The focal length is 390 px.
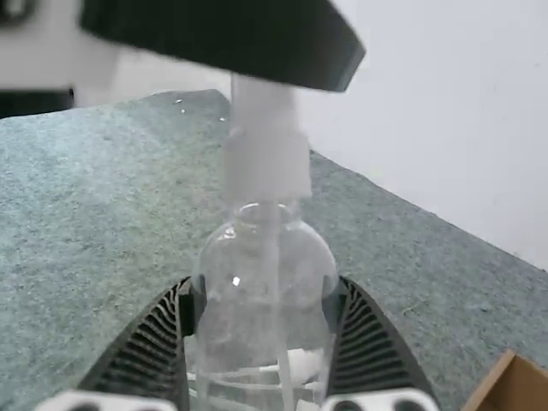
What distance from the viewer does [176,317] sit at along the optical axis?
0.346 ft

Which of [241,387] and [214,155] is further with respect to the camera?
[214,155]

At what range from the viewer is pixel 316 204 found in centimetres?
41.8

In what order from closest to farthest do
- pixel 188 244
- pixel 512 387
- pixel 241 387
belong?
pixel 241 387 < pixel 512 387 < pixel 188 244

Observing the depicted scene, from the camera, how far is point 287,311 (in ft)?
0.38

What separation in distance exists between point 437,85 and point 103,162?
36.5 cm

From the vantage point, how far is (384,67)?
0.45 m

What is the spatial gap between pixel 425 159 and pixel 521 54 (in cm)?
14.0

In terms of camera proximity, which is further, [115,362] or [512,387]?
[512,387]

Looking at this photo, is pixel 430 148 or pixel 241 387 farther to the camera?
pixel 430 148

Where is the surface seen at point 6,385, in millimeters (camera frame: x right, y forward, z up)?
(-163, 226, -106)

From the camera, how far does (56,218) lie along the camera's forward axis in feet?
1.11

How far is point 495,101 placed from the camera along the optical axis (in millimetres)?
378

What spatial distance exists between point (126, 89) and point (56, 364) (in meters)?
0.73

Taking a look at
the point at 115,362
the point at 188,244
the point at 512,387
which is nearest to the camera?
the point at 115,362

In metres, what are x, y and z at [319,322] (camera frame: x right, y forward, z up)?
(0.012, 0.117, -0.035)

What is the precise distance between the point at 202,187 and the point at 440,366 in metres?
0.27

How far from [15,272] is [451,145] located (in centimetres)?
42.4

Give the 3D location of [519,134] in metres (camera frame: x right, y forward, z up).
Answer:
(0.229, 0.373, 0.070)

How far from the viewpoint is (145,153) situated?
437 mm

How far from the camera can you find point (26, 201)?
0.35m

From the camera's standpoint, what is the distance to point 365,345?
93 mm

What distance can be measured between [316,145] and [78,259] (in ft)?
1.13
